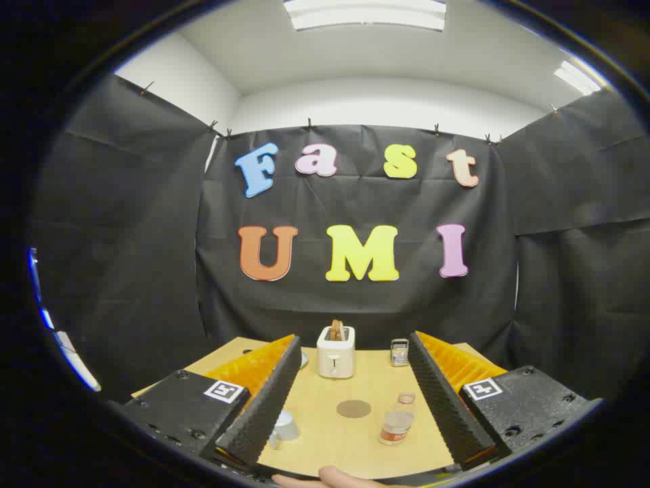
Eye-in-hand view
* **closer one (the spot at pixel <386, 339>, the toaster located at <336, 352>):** The toaster located at <336, 352>.
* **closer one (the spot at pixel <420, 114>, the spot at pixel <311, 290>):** The spot at pixel <311, 290>.
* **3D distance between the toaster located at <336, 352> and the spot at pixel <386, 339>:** 43.5 centimeters.
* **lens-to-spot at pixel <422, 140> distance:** 114.2 centimeters.
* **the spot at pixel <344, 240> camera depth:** 107.8 centimeters.
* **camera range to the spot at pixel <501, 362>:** 81.7 centimeters.
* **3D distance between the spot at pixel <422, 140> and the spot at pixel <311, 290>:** 119.7 centimeters.
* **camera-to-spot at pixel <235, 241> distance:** 117.4 centimeters.
